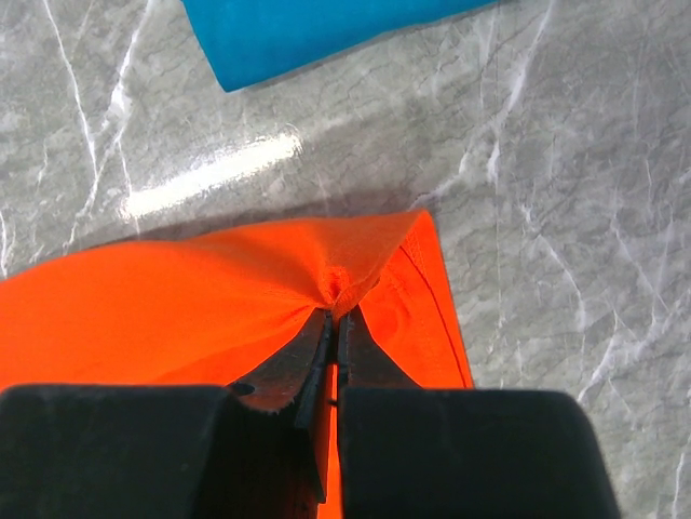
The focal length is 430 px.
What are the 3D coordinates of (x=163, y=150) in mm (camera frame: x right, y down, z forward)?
(-113, -63, 251)

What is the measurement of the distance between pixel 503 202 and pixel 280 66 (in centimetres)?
13.8

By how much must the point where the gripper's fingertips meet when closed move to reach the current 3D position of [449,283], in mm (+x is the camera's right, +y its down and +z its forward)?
(62, -3, 103)

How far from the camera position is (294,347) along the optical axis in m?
0.098

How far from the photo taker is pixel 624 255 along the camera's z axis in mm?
234

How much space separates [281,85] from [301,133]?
0.027 meters

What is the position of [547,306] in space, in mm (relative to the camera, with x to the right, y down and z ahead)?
(114, 29, 248)

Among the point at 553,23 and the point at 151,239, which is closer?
the point at 553,23

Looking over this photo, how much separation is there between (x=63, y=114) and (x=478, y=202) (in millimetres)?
251

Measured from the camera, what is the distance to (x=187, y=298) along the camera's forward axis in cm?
27.8

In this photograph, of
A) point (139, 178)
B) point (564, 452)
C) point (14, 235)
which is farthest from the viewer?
point (14, 235)

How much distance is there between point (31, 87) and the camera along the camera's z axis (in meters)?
0.250

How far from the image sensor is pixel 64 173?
26.4 centimetres

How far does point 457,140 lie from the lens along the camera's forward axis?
228mm

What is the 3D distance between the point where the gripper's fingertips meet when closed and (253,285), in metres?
0.125

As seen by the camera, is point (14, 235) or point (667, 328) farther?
point (14, 235)

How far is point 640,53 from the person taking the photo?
0.205 m

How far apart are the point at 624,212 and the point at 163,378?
0.314 meters

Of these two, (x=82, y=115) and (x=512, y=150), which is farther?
(x=82, y=115)

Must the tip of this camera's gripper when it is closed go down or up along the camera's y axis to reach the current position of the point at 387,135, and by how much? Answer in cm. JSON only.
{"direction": "up", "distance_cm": 8.5}

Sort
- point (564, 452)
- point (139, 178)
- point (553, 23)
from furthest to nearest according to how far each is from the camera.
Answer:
point (139, 178)
point (553, 23)
point (564, 452)

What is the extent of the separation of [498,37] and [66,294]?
32.0 centimetres

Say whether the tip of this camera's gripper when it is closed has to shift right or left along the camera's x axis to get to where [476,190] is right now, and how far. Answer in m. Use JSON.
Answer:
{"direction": "right", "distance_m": 0.073}

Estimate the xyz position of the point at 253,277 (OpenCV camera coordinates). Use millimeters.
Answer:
(-62, 12, 259)

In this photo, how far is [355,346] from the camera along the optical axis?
99 mm

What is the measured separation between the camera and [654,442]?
26.5 centimetres

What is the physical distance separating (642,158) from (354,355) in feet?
0.685
